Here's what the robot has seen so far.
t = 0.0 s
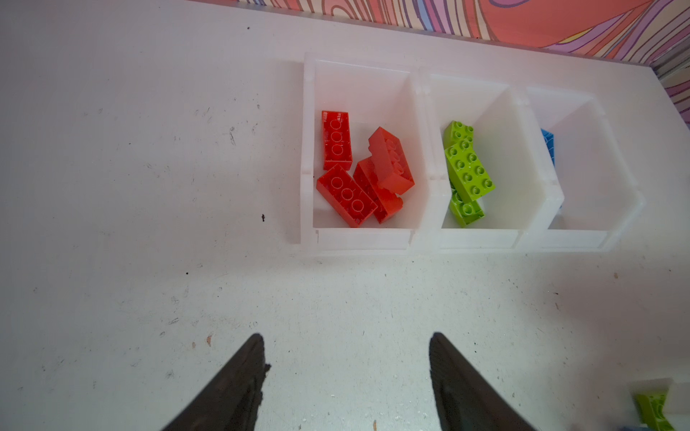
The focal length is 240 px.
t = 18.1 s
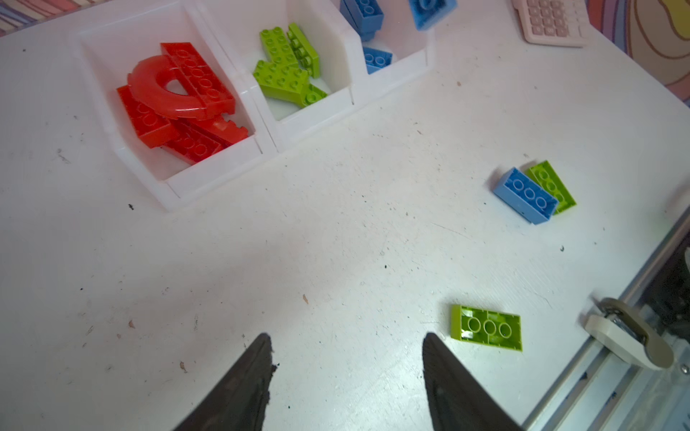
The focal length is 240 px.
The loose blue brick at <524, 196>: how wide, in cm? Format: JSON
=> {"result_cm": 4.2}
